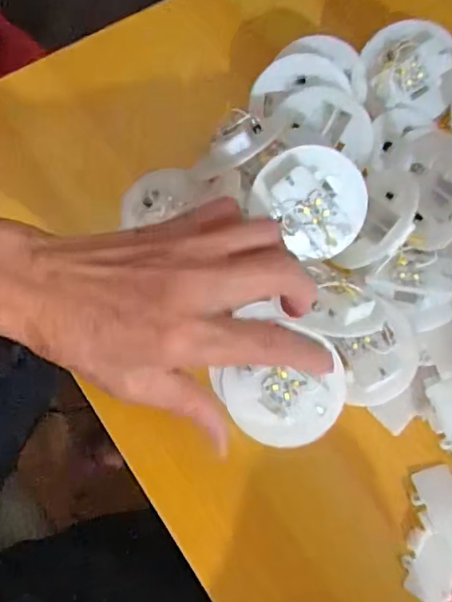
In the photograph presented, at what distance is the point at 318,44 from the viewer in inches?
14.09

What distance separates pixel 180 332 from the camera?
22.1cm

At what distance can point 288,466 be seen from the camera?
12.14 inches

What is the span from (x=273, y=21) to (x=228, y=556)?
0.371 m

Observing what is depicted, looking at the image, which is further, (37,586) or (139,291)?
(37,586)

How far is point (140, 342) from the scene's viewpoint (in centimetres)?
22.4

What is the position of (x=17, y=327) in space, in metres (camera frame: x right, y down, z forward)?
(-0.091, 0.012, 0.229)

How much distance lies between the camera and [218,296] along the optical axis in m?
0.228

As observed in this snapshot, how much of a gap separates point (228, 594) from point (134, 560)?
0.086 meters

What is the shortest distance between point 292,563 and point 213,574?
0.042m

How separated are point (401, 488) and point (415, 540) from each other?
0.086ft

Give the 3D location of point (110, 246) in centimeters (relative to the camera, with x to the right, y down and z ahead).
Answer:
(-5.2, -2.5, 23.7)

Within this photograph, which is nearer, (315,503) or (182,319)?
(182,319)

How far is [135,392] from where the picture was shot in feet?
0.813

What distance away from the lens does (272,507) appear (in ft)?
0.995

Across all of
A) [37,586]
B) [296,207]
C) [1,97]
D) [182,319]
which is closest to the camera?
[182,319]

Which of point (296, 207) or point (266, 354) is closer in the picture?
point (266, 354)

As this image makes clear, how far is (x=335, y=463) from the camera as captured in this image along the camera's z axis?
0.311 m

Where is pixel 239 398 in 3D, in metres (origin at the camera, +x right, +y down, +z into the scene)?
(0.007, 0.054, 0.304)

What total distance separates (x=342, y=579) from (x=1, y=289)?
22.9 cm

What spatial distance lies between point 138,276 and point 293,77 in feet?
0.661

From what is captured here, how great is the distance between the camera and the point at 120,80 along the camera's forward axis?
393mm

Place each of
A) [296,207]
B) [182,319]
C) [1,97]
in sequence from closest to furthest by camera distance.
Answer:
[182,319] → [296,207] → [1,97]
